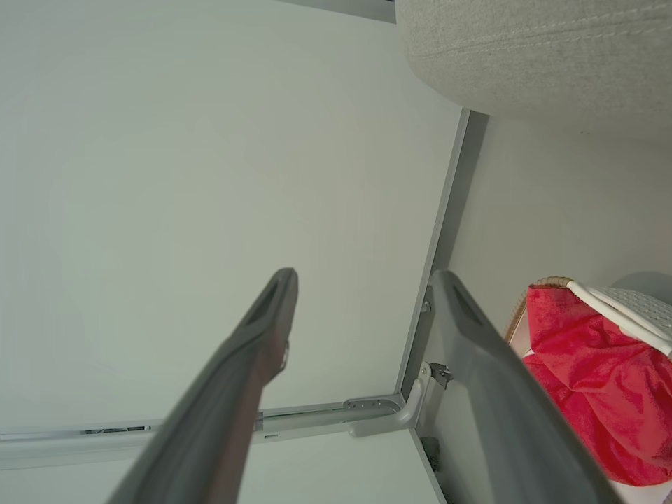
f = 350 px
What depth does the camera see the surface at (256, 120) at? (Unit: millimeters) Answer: 677 millimeters
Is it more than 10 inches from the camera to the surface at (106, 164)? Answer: yes
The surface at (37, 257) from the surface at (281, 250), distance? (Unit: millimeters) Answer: 485 millimeters
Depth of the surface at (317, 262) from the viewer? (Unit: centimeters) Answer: 82.4 centimeters
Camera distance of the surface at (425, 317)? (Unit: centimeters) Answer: 103.0 centimeters
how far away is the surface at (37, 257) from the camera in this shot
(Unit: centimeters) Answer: 69.9 centimeters
